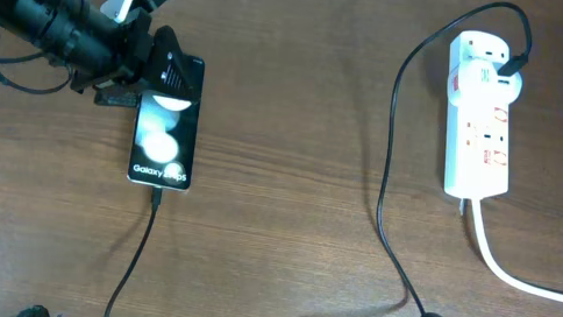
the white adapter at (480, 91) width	6.9 cm
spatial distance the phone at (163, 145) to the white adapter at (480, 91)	36.2 cm
